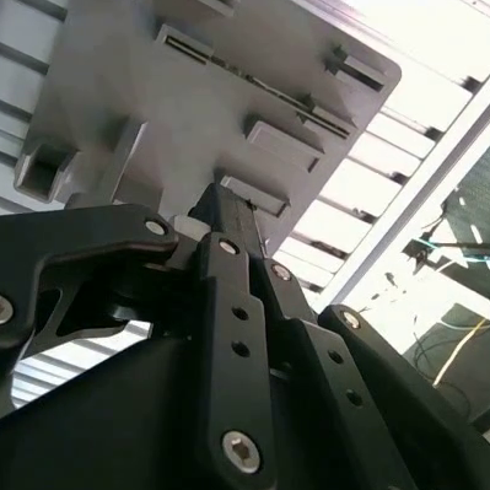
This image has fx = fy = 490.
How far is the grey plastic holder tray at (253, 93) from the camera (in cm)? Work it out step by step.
Actual span ~ 21.7 cm
Edges: (55, 48), (350, 147)
Span in the image = sqrt((350 - 55)**2 + (147 - 48)**2) = 311 px
Distance = focal length * actual span / span in the image = 490 * 21.7 / 311 = 34.2 cm
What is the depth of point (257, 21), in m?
0.311
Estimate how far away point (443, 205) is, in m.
1.289
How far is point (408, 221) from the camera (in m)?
0.393
